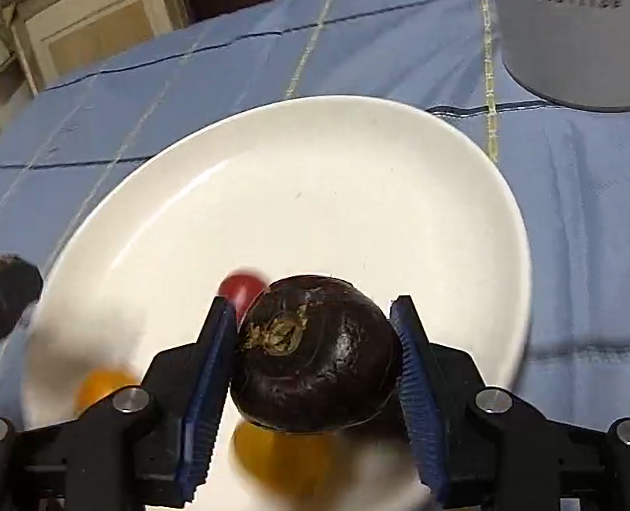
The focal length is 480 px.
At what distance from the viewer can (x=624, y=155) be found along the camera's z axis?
221 mm

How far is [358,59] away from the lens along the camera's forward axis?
361mm

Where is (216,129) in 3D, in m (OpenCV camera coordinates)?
(-0.064, -0.081, 0.301)

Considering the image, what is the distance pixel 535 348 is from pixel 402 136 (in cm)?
13.1

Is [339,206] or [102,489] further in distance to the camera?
[339,206]

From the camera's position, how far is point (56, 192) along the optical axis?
0.404m

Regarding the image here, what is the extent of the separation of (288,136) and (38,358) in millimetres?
198

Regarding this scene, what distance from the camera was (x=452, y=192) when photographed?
22.4 cm

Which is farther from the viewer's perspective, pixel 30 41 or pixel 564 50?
pixel 30 41

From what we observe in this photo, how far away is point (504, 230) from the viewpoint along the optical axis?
0.188m

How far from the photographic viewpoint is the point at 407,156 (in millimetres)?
249

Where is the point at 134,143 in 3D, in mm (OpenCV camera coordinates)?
(-164, -98, 406)

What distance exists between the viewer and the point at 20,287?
0.561 feet

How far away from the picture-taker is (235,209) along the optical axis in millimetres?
290

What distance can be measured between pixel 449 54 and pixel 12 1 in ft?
4.984

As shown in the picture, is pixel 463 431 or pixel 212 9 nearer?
pixel 463 431

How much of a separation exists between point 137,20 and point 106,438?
1.247m

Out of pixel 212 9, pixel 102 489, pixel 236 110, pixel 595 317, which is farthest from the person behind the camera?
pixel 212 9

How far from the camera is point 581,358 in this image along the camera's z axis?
6.74 inches

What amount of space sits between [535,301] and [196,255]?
18.8 centimetres

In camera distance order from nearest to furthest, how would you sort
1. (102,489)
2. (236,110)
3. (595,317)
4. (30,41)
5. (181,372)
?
(102,489), (181,372), (595,317), (236,110), (30,41)

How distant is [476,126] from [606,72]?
0.088 meters

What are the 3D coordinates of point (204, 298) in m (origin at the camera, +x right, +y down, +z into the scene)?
(-0.060, 0.024, 0.259)
